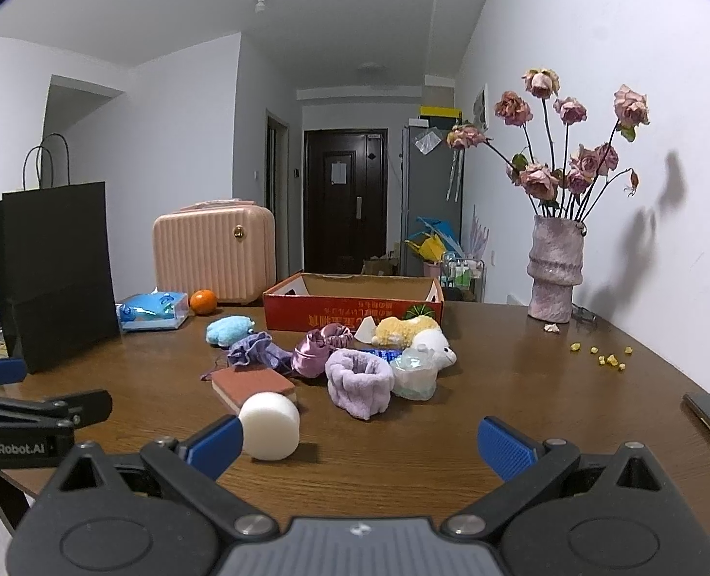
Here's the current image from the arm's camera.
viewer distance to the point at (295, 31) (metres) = 2.74
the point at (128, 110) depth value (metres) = 2.84
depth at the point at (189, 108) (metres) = 2.81
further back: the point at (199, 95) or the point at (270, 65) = point at (270, 65)
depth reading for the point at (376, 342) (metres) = 0.55
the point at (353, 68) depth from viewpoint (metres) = 3.79
